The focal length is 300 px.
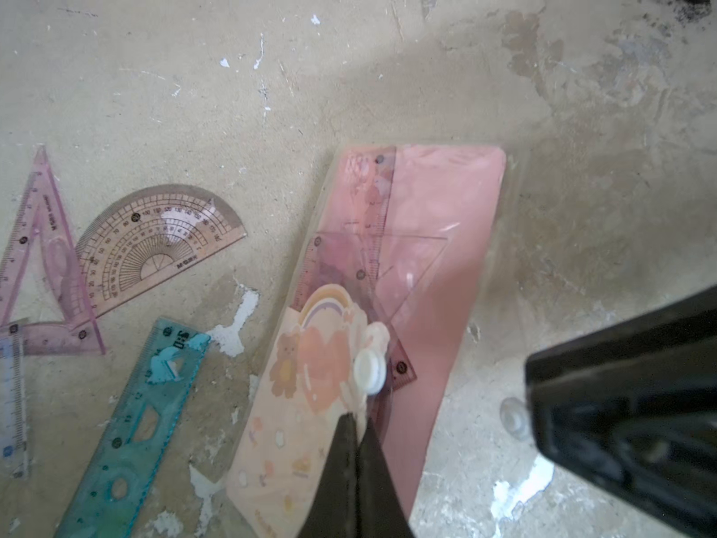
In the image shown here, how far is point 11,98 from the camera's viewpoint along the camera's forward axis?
19.3 cm

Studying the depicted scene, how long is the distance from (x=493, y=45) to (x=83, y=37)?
0.288 m

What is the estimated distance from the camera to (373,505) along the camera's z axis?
63mm

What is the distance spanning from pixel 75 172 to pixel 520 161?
0.269 m

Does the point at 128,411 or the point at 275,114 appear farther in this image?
the point at 275,114

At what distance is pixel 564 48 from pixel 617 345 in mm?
235

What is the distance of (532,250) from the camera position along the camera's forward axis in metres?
0.170

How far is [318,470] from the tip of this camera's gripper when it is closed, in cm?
1.7

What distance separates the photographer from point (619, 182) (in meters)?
0.182

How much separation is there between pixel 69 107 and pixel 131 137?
0.162ft

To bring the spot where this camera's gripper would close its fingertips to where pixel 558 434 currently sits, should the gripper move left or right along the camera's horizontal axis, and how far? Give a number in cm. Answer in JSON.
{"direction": "right", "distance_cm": 4.2}

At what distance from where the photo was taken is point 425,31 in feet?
0.699

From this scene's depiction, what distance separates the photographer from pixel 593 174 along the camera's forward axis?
184mm

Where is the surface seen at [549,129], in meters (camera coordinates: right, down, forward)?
(0.122, -0.084, 0.192)

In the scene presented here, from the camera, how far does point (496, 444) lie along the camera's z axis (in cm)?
14.4

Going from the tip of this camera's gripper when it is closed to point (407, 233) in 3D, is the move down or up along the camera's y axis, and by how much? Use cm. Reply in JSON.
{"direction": "up", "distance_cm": 6.2}

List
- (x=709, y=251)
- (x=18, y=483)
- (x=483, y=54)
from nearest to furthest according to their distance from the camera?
(x=18, y=483)
(x=709, y=251)
(x=483, y=54)

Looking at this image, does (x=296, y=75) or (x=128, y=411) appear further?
(x=296, y=75)

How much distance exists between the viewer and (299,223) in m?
0.172

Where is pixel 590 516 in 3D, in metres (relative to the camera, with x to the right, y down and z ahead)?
(0.104, 0.104, 0.137)

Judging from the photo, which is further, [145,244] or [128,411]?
[145,244]

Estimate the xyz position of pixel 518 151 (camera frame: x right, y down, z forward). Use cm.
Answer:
(10.0, -6.9, 18.7)

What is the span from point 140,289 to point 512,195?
0.215m

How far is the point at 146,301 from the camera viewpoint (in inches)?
6.25

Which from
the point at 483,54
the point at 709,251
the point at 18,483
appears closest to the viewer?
the point at 18,483

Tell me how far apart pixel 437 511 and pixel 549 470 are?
0.055m

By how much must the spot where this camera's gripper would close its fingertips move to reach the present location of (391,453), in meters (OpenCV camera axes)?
(0.011, 0.010, 0.007)
